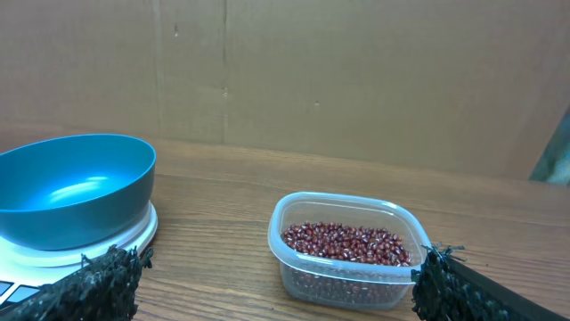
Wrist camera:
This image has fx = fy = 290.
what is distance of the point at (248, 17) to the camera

About 53.8 centimetres.

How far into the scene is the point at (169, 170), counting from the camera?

About 52.3 centimetres.

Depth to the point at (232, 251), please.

About 35.4 centimetres.

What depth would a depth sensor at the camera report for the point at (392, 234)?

About 33.5 centimetres.

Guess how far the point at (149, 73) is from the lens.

About 60.3 centimetres.

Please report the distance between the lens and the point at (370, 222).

About 34.9 centimetres.

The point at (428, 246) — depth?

About 27.9 centimetres.

